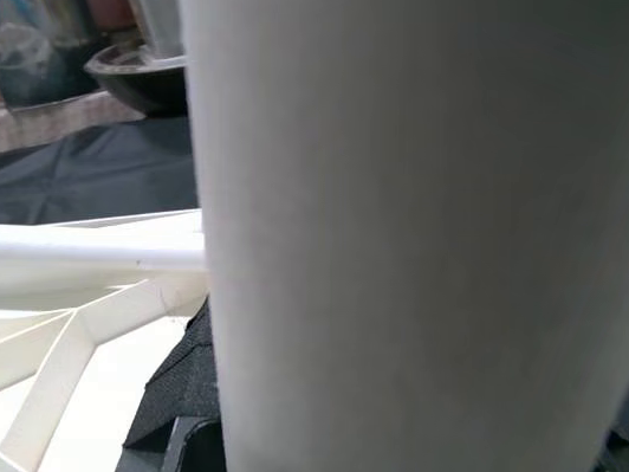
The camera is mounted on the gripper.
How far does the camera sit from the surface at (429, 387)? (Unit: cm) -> Approximately 5.1cm.
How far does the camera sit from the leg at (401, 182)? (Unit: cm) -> Approximately 4.2cm.
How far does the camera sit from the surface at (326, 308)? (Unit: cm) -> Approximately 4.9cm.
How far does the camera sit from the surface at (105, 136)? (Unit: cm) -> Approximately 62.9cm.
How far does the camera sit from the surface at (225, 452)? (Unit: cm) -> Approximately 6.4cm.
